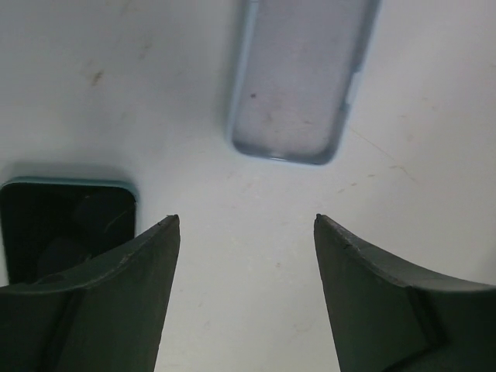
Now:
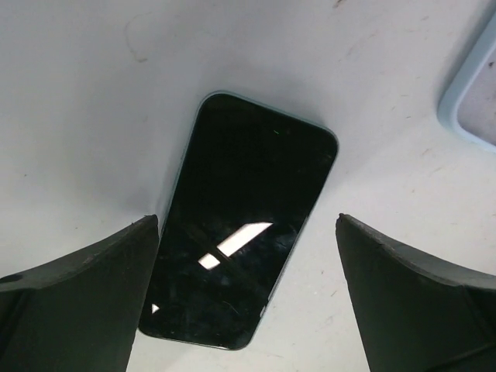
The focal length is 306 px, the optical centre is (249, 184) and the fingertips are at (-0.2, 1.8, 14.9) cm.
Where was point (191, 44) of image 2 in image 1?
out of view
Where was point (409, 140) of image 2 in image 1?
[211, 170]
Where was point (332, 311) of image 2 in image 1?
[206, 318]
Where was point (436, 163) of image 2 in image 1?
[244, 180]
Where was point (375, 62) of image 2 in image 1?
[151, 118]
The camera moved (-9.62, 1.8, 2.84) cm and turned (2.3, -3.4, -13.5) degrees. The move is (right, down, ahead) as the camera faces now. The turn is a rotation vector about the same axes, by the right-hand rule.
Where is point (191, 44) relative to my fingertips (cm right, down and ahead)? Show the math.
Same point in image 1: out of view, so can't triangulate
Depth by eye ≈ 13.3 cm
Right of the camera = (x − centre x) × depth ÷ focal length = (191 − 249) × 13.3 ÷ 306 = -2.5 cm
Down from the camera = (y − centre y) × depth ÷ focal length = (44 − 184) × 13.3 ÷ 306 = -6.1 cm
Offset = (right, down, depth) − fingertips = (-2.5, -6.1, 13.3) − (-0.2, 1.8, 14.9) = (-2.3, -7.9, -1.6) cm
Between the fingers? no
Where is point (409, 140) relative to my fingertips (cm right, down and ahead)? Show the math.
Same point in image 1: (211, 170)
Lens distortion: small
Without the rotation = (211, 170) rotated by (-2.3, 3.4, 13.5) degrees = (232, 176)
Parallax in x = 232 − 409 = -177 px
Pixels from centre = 232 − 249 = -17 px
Depth = (focal length × move right − pixels from centre × move ahead) ÷ parallax = (306 × (-9.62) − (-17) × 2.84) ÷ (-177) = (-2943.72 − (-48.28)) ÷ (-177) = -2895.44 ÷ (-177) = 16.4 cm
Right of the camera = (x − centre x) × depth ÷ focal length = (409 − 249) × 16.4 ÷ 306 = 8.6 cm
Down from the camera = (y − centre y) × depth ÷ focal length = (140 − 184) × 16.4 ÷ 306 = -2.4 cm
Offset = (right, down, depth) − fingertips = (8.6, -2.4, 16.4) − (-0.2, 1.8, 14.9) = (8.8, -4.2, 1.5) cm
Between the fingers? no
